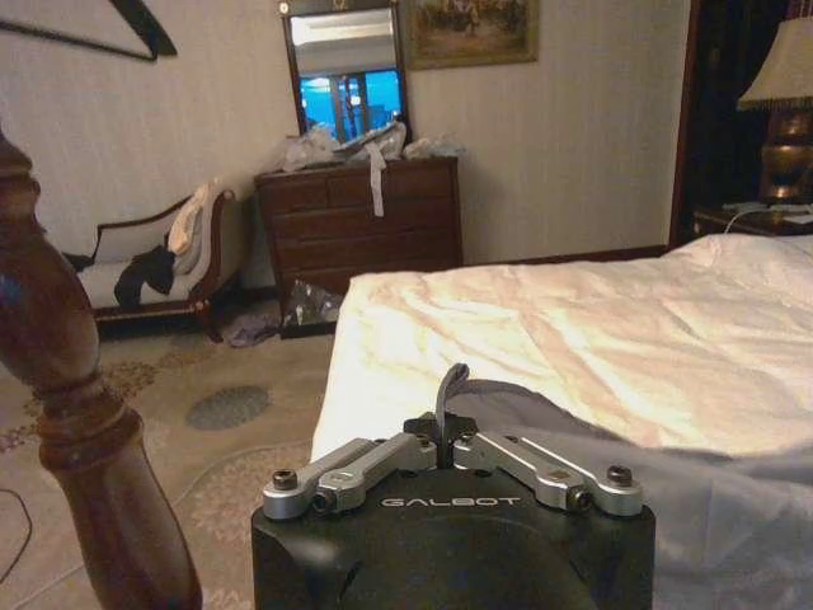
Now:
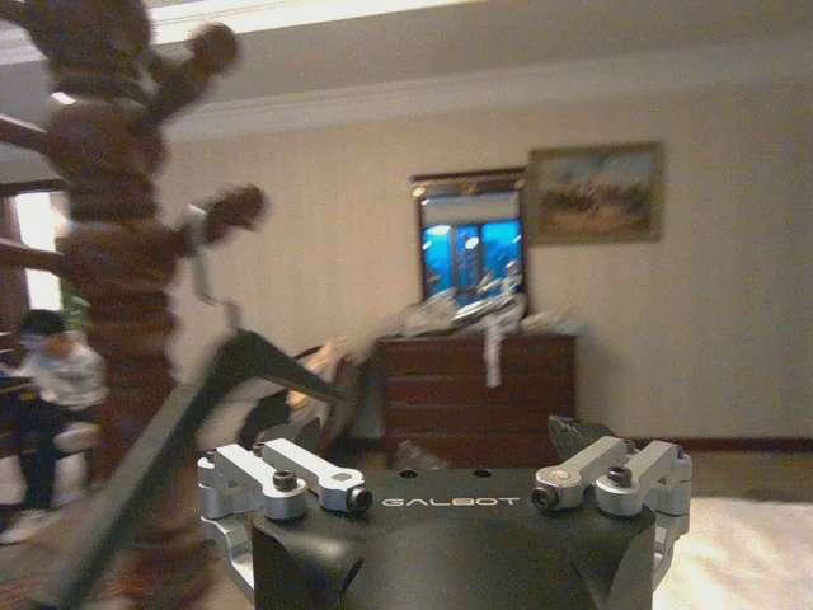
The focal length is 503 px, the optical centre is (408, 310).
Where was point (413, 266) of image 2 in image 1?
[287, 95]
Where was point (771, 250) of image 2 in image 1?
[635, 68]
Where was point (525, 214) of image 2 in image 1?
[402, 33]
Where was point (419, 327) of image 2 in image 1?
[300, 160]
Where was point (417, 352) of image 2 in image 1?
[300, 186]
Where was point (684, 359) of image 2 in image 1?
[556, 181]
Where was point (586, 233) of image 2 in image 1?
[464, 53]
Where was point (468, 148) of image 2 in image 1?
out of view
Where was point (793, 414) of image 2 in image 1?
[645, 226]
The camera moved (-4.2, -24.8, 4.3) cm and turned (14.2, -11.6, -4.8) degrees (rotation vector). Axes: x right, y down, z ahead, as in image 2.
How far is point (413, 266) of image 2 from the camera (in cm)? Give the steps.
Match in image 1: (287, 95)
Lens distortion: small
Without the rotation = (287, 95) rotated by (-14.2, 11.6, 4.8) degrees = (408, 230)
Parallax in y = 230 - 266 = -36 px
Pixels from centre = 230 - 310 = -80 px
Depth = (focal length · move down - pixels from centre · move ahead) / parallax = (503 · (-24.8) - (-80) · 4.3) / (-36) = (-12474.4 - (-344)) / (-36) = -12130.4 / (-36) = 337.0 cm
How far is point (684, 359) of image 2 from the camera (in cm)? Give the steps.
Match in image 1: (556, 181)
Lens distortion: small
Without the rotation = (556, 181) rotated by (-14.2, 11.6, 4.8) degrees = (675, 321)
Parallax in y = 321 - 359 = -38 px
Pixels from centre = 321 - 310 = 11 px
Depth = (focal length · move down - pixels from centre · move ahead) / parallax = (503 · (-24.8) - 11 · 4.3) / (-38) = (-12474.4 - 47.3) / (-38) = -12521.7 / (-38) = 329.5 cm
